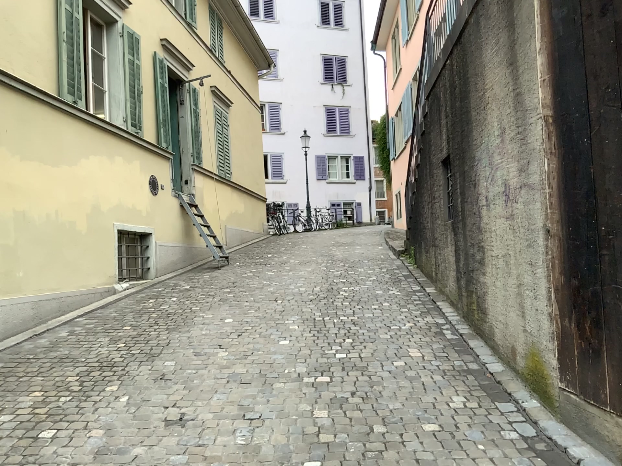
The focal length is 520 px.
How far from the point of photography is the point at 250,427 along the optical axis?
3.14m

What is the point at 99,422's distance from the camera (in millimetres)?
3234

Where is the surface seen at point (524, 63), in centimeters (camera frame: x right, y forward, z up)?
(139, 329, 108)

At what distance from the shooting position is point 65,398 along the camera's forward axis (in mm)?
3625

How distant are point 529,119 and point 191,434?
2844mm

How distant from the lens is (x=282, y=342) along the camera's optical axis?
4855 mm

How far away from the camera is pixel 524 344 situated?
3.51 meters

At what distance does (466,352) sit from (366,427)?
169 centimetres

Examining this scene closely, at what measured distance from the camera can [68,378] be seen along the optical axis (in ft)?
13.2

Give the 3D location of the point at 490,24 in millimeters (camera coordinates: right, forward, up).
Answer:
(1426, 3980, 1612)

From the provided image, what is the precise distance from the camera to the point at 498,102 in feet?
12.6

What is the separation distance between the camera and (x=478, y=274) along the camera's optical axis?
4594 millimetres

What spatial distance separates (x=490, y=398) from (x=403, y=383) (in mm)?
609

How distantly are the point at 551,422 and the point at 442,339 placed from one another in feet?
5.76

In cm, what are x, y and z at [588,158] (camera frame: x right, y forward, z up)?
(145, 265, 39)

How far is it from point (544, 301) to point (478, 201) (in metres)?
1.51

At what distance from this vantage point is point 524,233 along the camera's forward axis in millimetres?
3402
